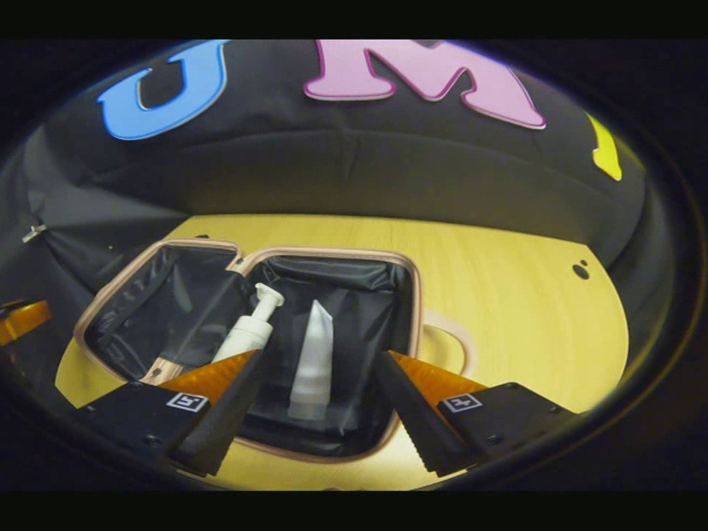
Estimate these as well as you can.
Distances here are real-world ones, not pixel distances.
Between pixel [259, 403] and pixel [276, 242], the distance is 32cm.
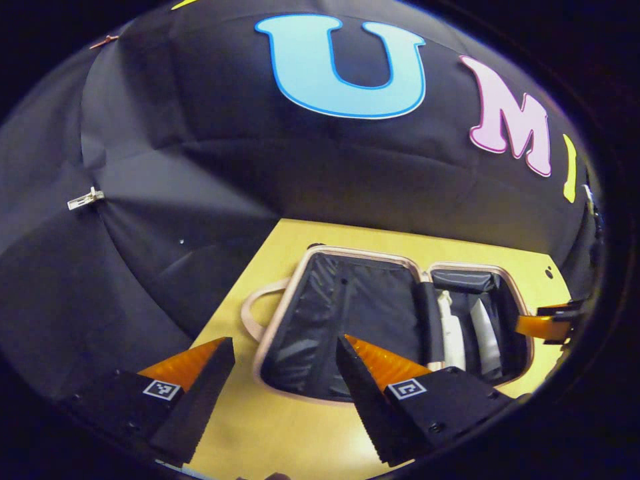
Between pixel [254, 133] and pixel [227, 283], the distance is 46cm.
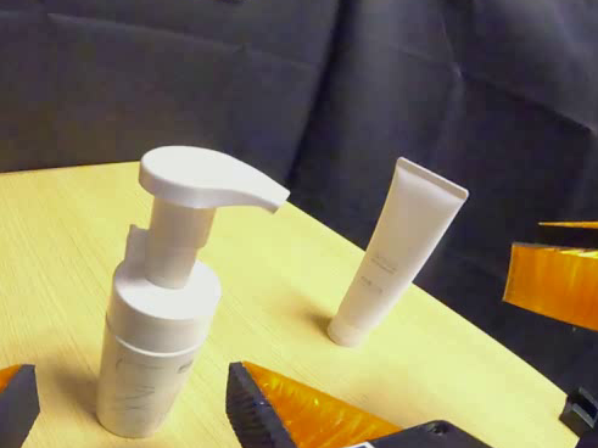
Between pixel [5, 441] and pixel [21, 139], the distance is 41cm.
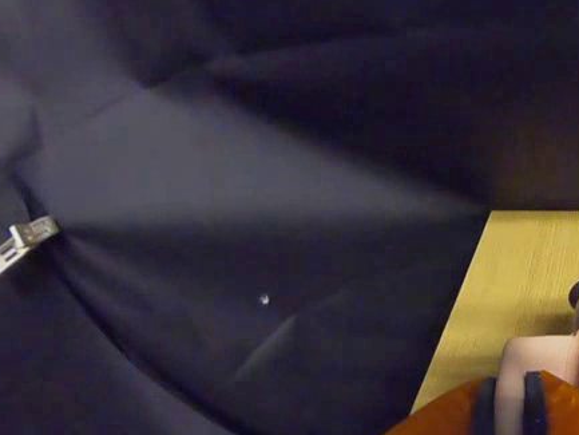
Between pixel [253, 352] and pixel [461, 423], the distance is 41cm.
